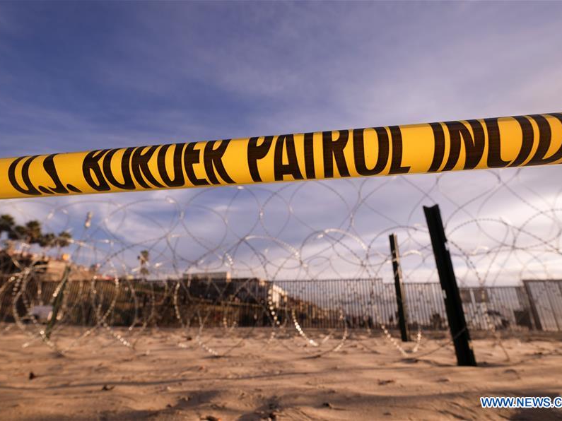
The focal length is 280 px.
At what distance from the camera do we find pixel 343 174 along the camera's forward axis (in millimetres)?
1174

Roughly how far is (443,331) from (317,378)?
30.6 feet

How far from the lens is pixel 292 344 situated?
6141 mm

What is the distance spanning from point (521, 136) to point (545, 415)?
234 cm

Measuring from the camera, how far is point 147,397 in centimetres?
250

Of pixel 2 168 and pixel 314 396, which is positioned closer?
pixel 2 168

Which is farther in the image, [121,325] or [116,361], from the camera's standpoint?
[121,325]

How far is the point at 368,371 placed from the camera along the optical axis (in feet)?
11.2

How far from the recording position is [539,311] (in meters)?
11.9

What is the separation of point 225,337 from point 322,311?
256 inches

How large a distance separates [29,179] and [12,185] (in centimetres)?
11

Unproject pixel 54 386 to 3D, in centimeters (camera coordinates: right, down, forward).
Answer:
(-254, 196, 300)

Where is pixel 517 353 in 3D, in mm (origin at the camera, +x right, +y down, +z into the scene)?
(4267, 2583, 5101)

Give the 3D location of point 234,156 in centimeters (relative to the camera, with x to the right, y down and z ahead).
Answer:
(-20, -23, 115)

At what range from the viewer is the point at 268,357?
14.4ft

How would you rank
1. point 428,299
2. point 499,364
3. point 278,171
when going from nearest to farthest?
point 278,171 → point 499,364 → point 428,299

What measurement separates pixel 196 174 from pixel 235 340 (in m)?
6.82

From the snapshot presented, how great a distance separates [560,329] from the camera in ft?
36.3

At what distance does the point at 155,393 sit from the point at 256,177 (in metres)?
2.64

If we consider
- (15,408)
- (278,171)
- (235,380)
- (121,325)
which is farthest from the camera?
(121,325)

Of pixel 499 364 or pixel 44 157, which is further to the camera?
pixel 499 364

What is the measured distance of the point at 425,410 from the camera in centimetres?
215

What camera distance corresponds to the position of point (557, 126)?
104 centimetres
